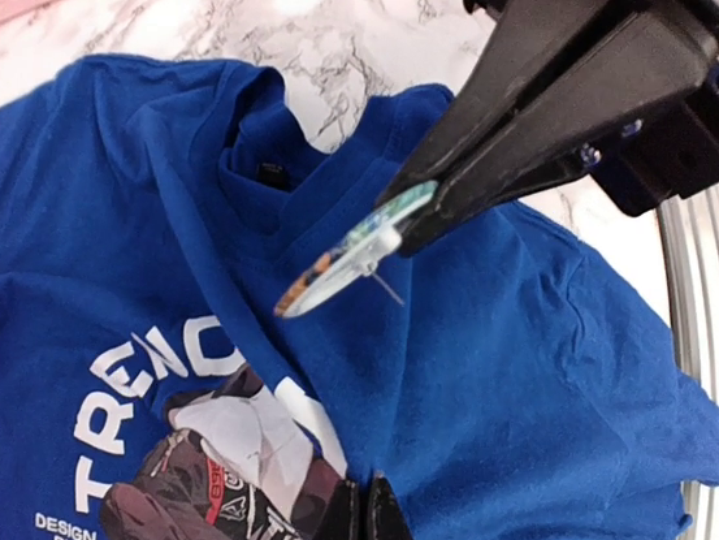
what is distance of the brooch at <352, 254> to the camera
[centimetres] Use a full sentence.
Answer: From the viewpoint of this photo, the brooch at <352, 254> is 8.3cm away.
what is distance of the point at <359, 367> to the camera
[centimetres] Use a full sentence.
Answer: From the viewpoint of this photo, the point at <359, 367> is 13.1cm away.
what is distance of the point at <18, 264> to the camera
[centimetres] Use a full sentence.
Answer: From the viewpoint of this photo, the point at <18, 264> is 19.1cm away.
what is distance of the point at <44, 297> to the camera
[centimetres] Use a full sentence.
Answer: From the viewpoint of this photo, the point at <44, 297> is 18.7cm away.
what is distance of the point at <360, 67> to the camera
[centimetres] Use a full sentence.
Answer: From the viewpoint of this photo, the point at <360, 67> is 25.6cm away.
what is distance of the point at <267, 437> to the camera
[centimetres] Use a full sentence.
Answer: From the viewpoint of this photo, the point at <267, 437> is 18.0cm away.
